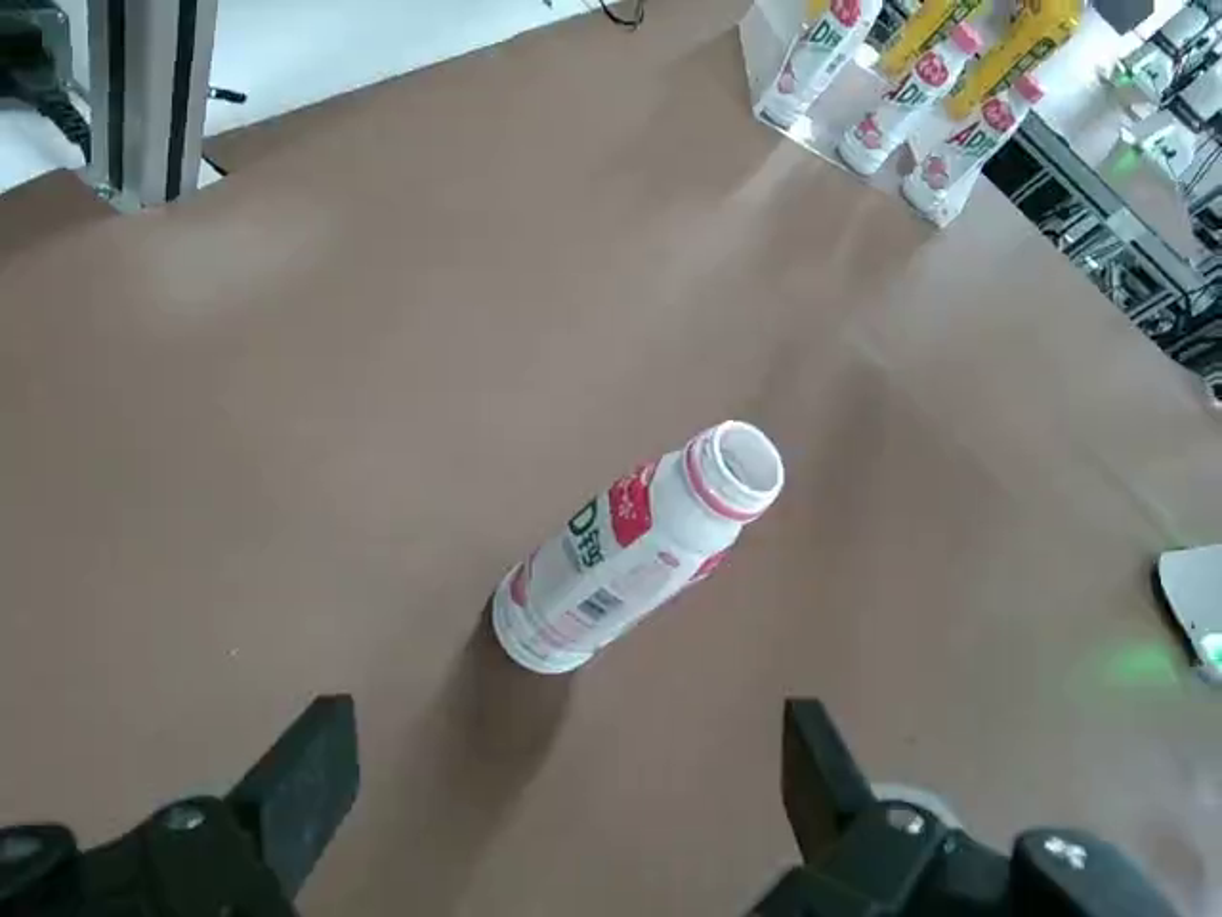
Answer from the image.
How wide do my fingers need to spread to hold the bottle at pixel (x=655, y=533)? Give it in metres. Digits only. 0.055
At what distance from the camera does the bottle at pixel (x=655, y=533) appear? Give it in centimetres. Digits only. 30.7
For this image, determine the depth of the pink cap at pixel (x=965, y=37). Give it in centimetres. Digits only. 89.2
